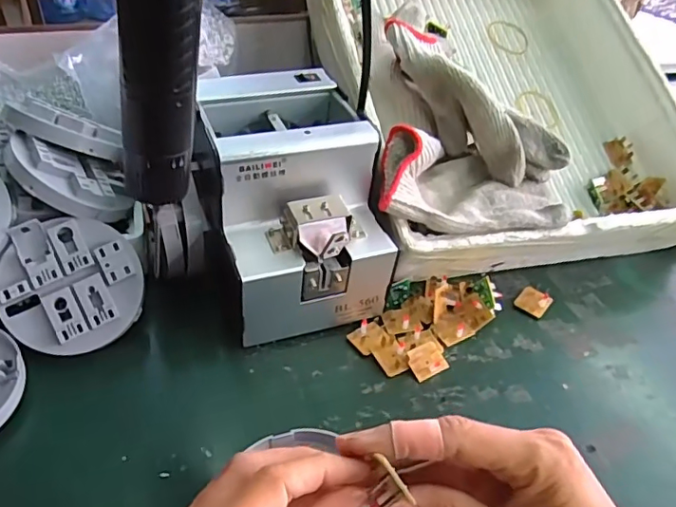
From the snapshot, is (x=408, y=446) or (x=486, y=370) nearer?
(x=408, y=446)

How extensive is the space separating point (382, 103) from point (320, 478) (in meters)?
0.396

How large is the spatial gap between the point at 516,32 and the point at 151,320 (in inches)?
20.71

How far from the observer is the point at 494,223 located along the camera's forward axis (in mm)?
446

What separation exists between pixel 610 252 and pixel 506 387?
0.682 feet

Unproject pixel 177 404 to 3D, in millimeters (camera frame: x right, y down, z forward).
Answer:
(-115, 108, 376)

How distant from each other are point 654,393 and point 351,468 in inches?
12.05

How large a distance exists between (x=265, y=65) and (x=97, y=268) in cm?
33.8

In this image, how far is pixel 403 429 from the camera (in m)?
0.235

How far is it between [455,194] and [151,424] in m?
0.322

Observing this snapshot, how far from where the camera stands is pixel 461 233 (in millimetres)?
439

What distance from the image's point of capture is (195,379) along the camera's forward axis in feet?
1.291

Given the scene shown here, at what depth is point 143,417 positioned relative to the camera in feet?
1.194

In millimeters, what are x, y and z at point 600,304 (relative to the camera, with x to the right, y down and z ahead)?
(234, 46, 501)

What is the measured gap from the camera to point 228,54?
54.7 centimetres

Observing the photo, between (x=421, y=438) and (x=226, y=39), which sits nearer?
(x=421, y=438)

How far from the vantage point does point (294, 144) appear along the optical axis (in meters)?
0.383

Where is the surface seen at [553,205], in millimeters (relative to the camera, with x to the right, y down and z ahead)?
(181, -41, 469)

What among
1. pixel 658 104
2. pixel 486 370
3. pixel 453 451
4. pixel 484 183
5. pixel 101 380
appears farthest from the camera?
pixel 658 104

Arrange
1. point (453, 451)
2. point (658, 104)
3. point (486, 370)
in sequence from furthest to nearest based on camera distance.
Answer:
point (658, 104) → point (486, 370) → point (453, 451)

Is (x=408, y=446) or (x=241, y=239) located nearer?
(x=408, y=446)

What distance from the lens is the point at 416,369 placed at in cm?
41.6

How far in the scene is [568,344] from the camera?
0.457 meters
